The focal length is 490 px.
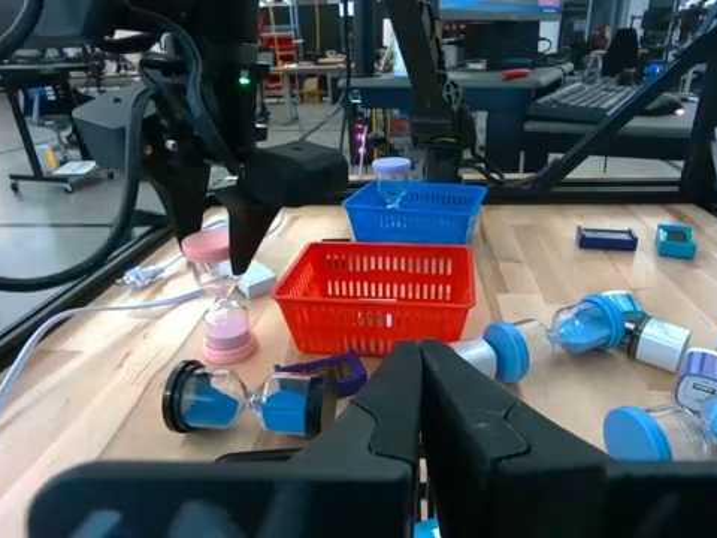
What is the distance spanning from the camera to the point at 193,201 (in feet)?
1.18

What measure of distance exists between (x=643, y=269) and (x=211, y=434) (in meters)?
0.45

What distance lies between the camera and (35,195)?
13.102 feet

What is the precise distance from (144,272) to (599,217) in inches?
22.63

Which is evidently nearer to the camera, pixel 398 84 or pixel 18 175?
pixel 398 84

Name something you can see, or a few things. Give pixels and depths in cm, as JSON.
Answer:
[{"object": "blue hourglass", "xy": [244, 404], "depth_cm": 32.3}]

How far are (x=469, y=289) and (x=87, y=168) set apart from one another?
444.1 centimetres

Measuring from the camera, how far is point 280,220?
2.243 feet

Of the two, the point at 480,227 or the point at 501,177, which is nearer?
the point at 480,227

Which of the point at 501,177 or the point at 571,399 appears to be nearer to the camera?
the point at 571,399

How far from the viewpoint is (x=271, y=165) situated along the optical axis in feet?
0.93

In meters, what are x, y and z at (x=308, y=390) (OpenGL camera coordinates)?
(-0.030, -0.075, -0.297)

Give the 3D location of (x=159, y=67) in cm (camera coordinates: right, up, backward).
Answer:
(-11.6, 11.7, -28.5)

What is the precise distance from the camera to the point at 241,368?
38.2 centimetres

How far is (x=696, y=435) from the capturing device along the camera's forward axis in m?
0.25

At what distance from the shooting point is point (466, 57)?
48.31 inches

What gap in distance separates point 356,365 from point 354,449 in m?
0.30

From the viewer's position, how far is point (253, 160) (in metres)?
0.29
